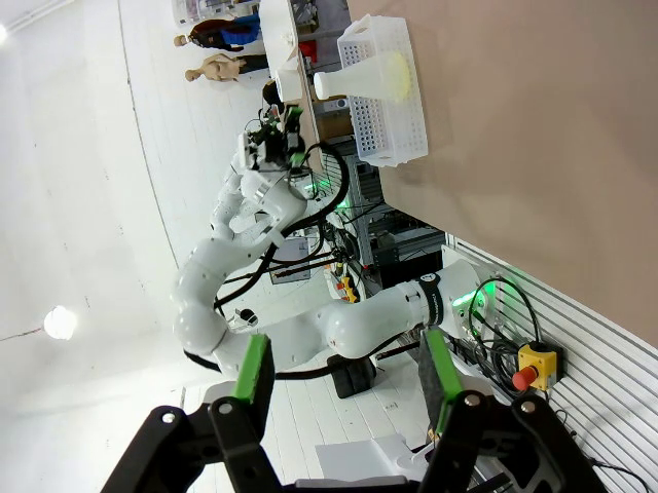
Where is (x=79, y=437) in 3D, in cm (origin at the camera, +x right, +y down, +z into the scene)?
(-253.3, 185.7, 281.1)

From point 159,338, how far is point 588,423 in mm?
4805

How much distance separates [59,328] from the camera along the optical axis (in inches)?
109.08

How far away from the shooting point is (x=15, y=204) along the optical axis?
134.46 inches

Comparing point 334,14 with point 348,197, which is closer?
point 348,197

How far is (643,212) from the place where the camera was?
0.266 meters

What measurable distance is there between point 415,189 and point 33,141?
4700 mm

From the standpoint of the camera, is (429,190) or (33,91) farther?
(33,91)

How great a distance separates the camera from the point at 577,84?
300 millimetres

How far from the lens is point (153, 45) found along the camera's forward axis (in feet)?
11.683

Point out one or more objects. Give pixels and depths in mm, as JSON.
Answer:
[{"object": "basket", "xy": [405, 131], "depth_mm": 645}]

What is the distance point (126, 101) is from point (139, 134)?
438mm

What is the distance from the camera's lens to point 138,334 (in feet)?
14.526

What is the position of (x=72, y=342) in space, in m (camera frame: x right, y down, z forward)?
(-3.479, 1.208, 4.064)

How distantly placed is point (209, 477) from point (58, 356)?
3.279m

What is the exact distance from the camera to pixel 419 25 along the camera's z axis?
54.7 cm

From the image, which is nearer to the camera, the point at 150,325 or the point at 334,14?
the point at 334,14

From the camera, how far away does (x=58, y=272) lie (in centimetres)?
383.5
